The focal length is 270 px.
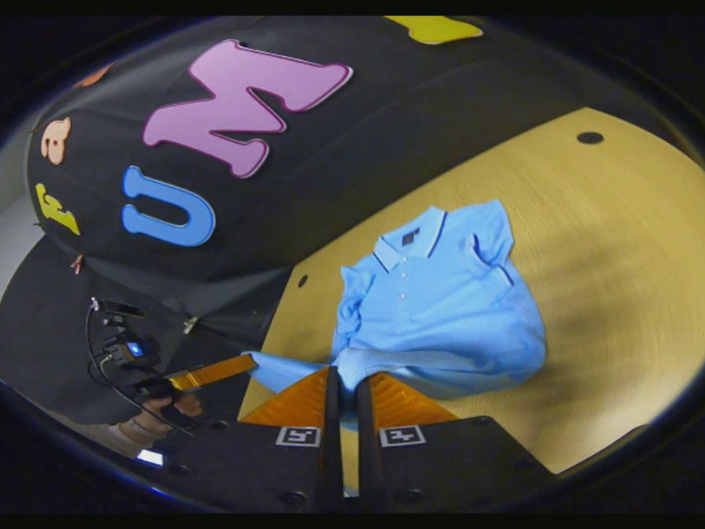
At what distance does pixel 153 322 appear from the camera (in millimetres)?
739

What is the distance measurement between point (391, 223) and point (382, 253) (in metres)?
0.111

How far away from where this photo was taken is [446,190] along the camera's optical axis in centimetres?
49.3

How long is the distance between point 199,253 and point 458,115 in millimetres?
785

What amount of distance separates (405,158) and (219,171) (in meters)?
0.405

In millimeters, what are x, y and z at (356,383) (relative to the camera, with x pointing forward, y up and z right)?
(118, -68, 3)

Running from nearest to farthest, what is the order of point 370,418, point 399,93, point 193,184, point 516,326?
point 370,418 → point 516,326 → point 399,93 → point 193,184

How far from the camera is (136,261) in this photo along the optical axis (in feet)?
2.073

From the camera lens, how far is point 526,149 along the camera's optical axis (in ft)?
1.126

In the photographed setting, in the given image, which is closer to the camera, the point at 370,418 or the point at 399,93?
the point at 370,418

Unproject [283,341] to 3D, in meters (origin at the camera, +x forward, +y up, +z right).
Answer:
(0.722, -0.262, -0.204)

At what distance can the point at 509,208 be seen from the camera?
0.330 meters

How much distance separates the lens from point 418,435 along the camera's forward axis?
0.208 ft

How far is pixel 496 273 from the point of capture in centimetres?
28.7

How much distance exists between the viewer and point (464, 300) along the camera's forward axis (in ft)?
1.059

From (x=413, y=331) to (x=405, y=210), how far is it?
0.335 m

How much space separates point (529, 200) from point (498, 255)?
11.3 cm

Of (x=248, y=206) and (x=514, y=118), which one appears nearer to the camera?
(x=514, y=118)

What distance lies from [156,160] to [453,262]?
2.114ft

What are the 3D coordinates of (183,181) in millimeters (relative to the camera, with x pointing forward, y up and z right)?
(481, 221, -392)

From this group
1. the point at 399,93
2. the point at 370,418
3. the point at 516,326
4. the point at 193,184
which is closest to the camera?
the point at 370,418

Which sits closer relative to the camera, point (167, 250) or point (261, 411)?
point (261, 411)

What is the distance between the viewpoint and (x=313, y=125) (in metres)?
0.423
